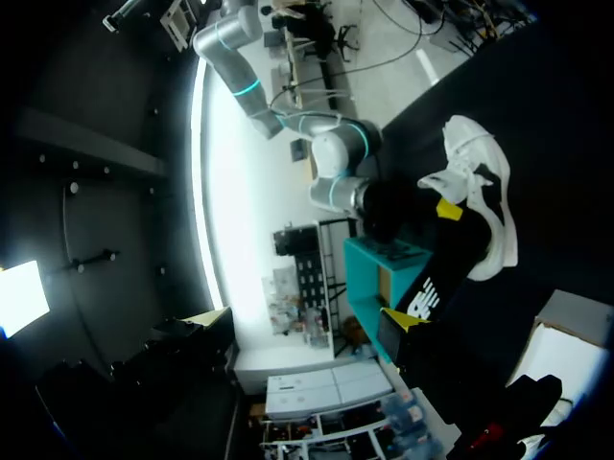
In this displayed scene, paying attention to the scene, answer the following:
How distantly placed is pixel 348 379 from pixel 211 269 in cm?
276.3

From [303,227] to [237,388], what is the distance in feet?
10.661

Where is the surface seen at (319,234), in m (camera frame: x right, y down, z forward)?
(0.163, -0.022, 2.837)

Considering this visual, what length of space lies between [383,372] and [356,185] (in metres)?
3.303

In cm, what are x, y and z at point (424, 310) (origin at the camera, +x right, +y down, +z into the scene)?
(14.2, 9.1, 20.6)

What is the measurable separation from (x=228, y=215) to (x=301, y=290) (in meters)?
1.695

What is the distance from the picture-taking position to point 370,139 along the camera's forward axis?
15.71 inches

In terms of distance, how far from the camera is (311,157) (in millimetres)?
2586

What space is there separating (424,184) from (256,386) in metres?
4.119

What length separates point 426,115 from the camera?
0.362 m

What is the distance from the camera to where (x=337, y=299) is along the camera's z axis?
11.400ft

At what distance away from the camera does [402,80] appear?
128.5 cm

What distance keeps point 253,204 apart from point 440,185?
10.314 feet

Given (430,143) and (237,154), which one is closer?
(430,143)

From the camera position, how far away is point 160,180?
2537 mm

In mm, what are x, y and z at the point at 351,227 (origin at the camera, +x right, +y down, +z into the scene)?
(725, -138, 3340)

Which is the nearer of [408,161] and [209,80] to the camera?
[408,161]

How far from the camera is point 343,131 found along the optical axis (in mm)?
380

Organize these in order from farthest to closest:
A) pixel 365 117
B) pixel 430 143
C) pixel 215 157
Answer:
pixel 215 157 → pixel 365 117 → pixel 430 143

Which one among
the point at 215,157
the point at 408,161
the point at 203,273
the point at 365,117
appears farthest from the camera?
the point at 215,157

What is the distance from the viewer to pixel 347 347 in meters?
3.238

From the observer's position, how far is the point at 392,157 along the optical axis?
1.896 ft
